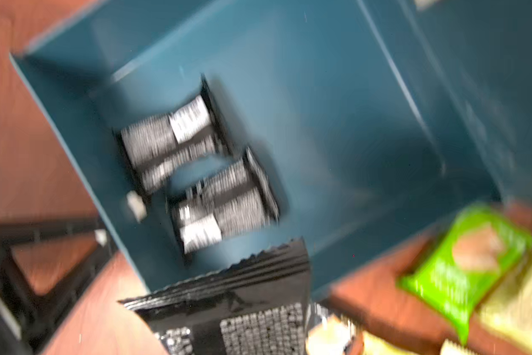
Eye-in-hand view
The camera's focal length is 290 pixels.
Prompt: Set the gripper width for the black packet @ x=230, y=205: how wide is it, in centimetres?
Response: About 4.1 centimetres across.

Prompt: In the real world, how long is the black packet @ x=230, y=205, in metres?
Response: close to 0.070 metres

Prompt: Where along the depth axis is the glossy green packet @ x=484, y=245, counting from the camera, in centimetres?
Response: 18.6 centimetres from the camera.

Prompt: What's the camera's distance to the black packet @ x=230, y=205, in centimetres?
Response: 19.3 centimetres from the camera.

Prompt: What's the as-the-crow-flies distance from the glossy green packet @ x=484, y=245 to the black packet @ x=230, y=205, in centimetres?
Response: I get 16.9 centimetres.

